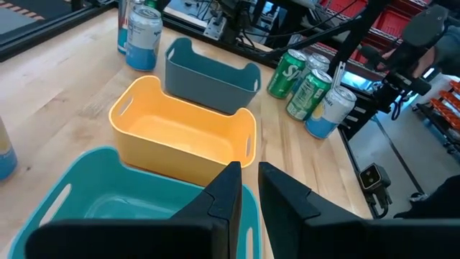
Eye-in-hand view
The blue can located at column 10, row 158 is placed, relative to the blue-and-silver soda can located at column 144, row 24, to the left in this shot.
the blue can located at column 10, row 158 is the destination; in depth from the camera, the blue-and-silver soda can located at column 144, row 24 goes closer
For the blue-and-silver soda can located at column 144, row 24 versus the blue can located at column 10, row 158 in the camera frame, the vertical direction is up.
